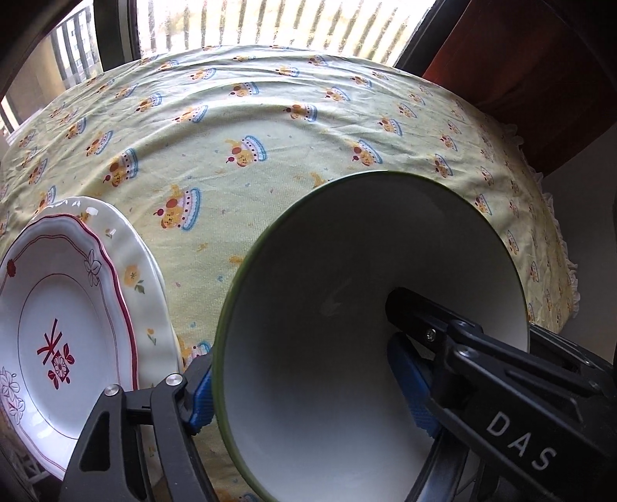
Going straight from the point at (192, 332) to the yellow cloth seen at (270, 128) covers 7.6 in.
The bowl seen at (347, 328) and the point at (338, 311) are 0.4 in apart.
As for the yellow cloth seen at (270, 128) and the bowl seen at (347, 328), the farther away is the yellow cloth.
